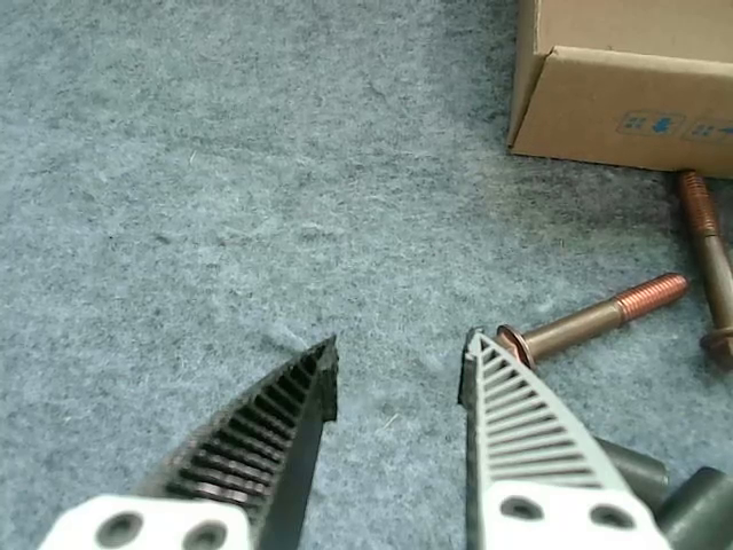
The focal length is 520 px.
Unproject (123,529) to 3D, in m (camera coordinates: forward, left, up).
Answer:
(0.073, 0.034, -0.036)

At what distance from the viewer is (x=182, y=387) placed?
179 mm

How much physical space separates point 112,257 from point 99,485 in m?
0.084

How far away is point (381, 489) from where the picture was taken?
16.5 cm

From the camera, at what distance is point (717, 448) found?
0.534 feet

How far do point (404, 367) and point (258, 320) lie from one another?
0.056m

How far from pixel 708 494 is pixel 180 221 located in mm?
201

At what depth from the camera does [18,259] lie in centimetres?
20.8

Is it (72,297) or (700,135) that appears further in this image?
(72,297)

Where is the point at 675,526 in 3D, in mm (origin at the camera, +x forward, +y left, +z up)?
(142, -85, -69)

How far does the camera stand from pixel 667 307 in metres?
0.181

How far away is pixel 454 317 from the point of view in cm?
18.6

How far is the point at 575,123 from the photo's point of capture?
183mm

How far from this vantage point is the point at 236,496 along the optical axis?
82 mm

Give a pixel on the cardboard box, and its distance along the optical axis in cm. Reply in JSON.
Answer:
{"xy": [624, 86], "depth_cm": 16.4}

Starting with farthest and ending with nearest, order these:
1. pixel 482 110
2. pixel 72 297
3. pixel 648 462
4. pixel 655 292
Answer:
pixel 482 110 > pixel 72 297 > pixel 655 292 > pixel 648 462

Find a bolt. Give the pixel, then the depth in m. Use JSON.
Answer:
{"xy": [594, 324], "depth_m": 0.172}

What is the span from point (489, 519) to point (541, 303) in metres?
0.123

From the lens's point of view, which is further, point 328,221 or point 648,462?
point 328,221
